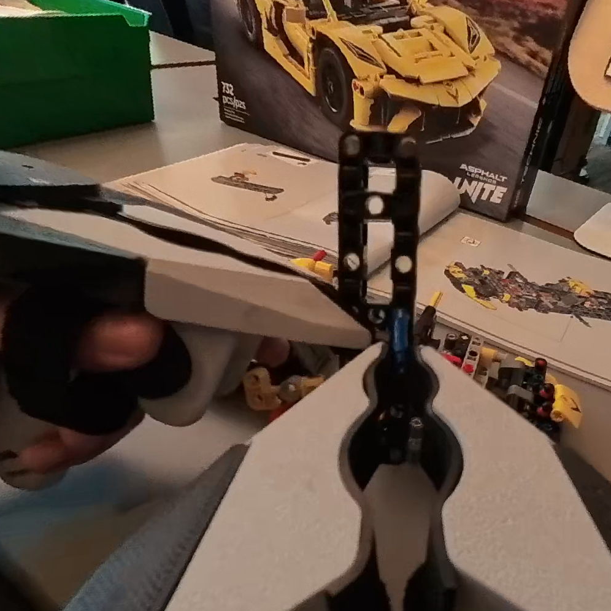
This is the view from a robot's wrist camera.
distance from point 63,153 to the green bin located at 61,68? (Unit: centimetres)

7.6 centimetres

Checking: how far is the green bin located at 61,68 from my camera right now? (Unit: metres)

0.581 metres

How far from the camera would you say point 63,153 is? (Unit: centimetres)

57.8 centimetres

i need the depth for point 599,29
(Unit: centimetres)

41.3 centimetres

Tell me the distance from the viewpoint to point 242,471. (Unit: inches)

3.5 inches

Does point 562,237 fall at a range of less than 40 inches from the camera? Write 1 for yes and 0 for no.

1

